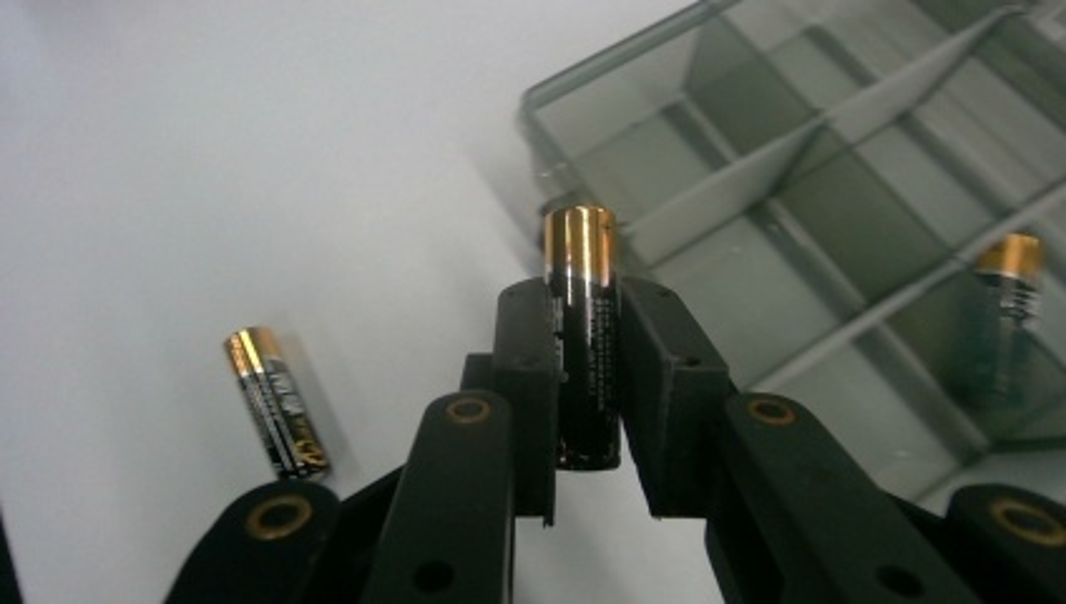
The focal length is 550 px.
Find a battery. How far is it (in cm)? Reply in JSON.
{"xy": [579, 330], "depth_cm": 9.5}
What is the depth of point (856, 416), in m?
0.155
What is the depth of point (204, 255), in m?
0.183
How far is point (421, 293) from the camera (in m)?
0.175
